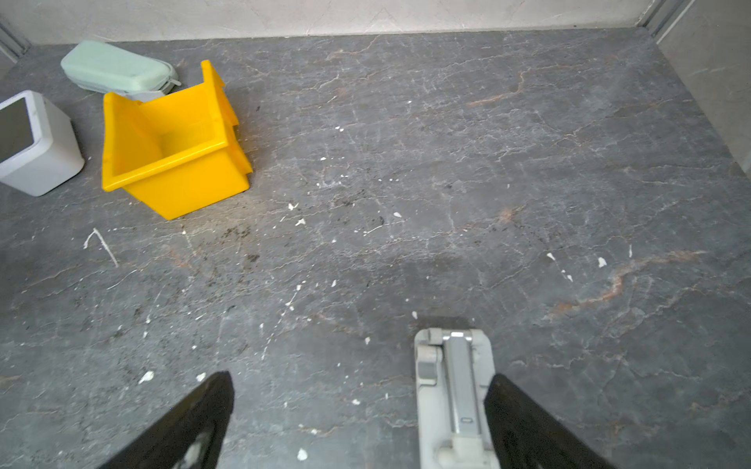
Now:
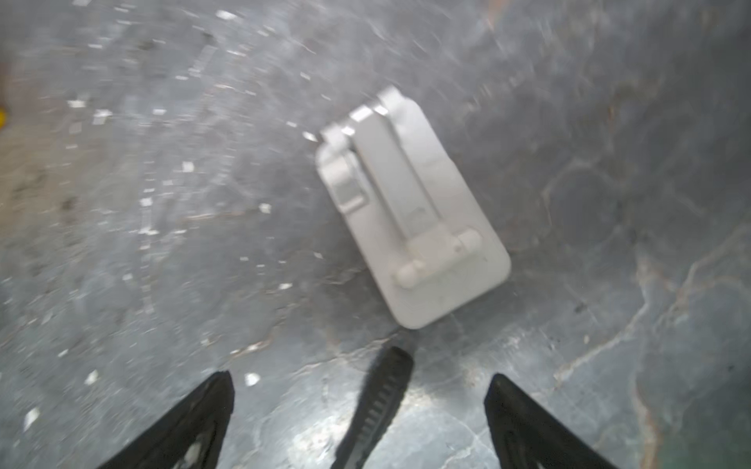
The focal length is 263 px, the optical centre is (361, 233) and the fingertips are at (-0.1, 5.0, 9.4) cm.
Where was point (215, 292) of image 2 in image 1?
[309, 374]
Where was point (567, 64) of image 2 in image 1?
[593, 377]
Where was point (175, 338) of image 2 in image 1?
[269, 387]
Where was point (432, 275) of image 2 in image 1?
out of view
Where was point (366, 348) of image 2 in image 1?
out of view
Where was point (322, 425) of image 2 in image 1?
out of view
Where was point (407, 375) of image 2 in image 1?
out of view
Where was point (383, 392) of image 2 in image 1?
out of view
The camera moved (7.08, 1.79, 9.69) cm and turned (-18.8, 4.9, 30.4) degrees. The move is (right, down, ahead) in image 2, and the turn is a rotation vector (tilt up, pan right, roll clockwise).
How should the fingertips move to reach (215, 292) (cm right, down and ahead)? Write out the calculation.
Match in image 1: (309, 374)
Lens distortion: small
Without the rotation = (309, 374) rotated by (18.8, -4.9, -30.4) degrees = (343, 292)
Parallax in x = 343 - 215 = 128 px
Pixels from centre = 343 - 361 = -18 px
Depth = (focal length * move right - pixels from centre * move ahead) / parallax = (263 * 7.08 - (-18) * 9.69) / 128 = (1862.04 - (-174.42)) / 128 = 2036.46 / 128 = 15.9 cm
Right of the camera ~ -8.8 cm
Down from the camera ~ 3.4 cm
From the fingertips = (right, down, depth) - fingertips = (-8.8, 3.4, 15.9) - (-0.1, 5.0, 9.4) = (-8.7, -1.6, 6.5) cm
Between the fingers? no
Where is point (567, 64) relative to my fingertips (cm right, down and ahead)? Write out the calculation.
Match in image 1: (593, 377)
Lens distortion: small, but non-square pixels can throw off triangulation
Depth ~ 14.7 cm
Right of the camera ~ 11.6 cm
Down from the camera ~ -8.9 cm
From the fingertips = (right, down, depth) - fingertips = (11.6, -8.9, 14.7) - (-0.1, 5.0, 9.4) = (11.7, -13.9, 5.3) cm
Between the fingers? no
